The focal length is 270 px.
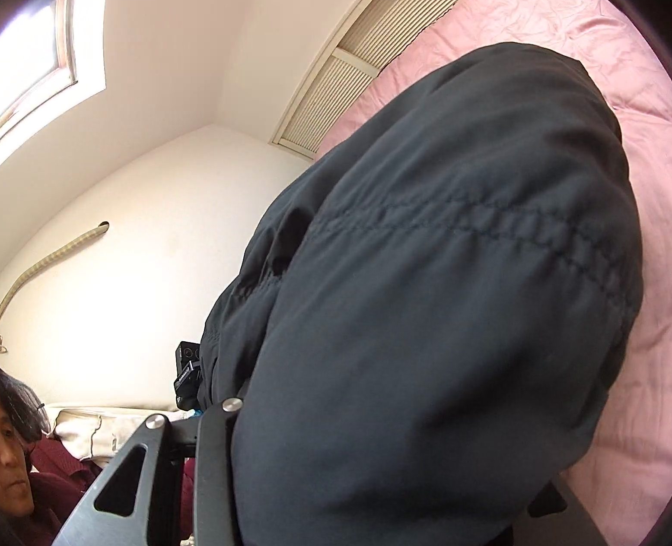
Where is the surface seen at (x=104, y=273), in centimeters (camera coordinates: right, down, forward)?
(-100.5, -1.2, 82.8)

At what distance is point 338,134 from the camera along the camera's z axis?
3.096 ft

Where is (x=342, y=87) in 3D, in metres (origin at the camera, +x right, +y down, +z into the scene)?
(0.038, -0.916, 1.080)

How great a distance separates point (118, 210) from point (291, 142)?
1.078 metres

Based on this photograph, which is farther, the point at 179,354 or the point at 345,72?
the point at 345,72

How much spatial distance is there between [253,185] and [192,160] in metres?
0.390

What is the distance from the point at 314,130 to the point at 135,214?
1.077 m

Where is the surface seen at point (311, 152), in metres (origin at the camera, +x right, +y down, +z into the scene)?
(-0.152, -0.759, 1.548)

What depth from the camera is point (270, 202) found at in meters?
1.419

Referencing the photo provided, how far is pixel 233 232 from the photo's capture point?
1284 mm

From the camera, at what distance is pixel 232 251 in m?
1.261

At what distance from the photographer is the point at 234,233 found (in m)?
1.285

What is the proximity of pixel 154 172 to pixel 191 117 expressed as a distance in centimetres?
38.8

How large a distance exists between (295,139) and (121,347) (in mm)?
1439

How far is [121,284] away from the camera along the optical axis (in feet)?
2.858

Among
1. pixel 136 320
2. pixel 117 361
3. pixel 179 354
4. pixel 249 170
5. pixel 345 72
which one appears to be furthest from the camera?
pixel 249 170

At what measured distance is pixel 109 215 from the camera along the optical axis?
938 millimetres

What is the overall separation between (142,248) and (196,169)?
20.58 inches

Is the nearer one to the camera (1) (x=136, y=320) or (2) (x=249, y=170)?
(1) (x=136, y=320)

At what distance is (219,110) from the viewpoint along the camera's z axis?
1249 millimetres

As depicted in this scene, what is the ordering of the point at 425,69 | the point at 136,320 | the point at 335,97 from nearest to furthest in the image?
the point at 425,69
the point at 136,320
the point at 335,97

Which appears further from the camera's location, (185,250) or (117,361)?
(185,250)

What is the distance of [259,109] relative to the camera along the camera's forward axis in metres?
1.251
